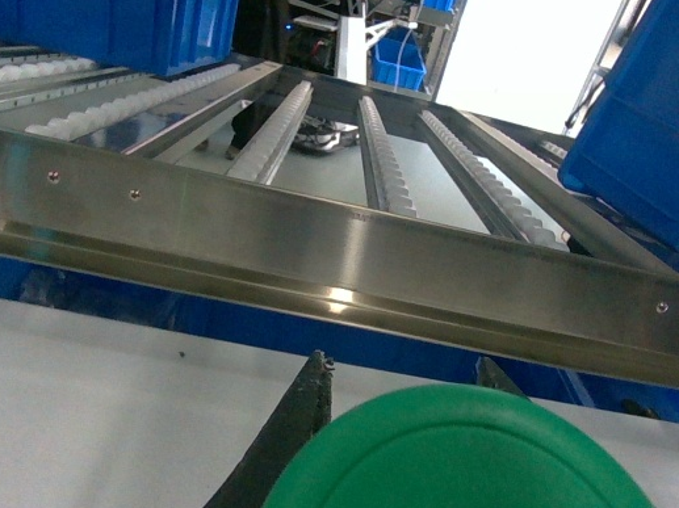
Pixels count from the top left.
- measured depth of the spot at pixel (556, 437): 7.5 centimetres
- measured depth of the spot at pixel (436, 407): 6.7 centimetres
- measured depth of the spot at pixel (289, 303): 40.9 centimetres
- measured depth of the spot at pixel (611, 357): 43.7 centimetres
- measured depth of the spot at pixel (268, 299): 40.8 centimetres
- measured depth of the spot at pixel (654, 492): 45.2 centimetres
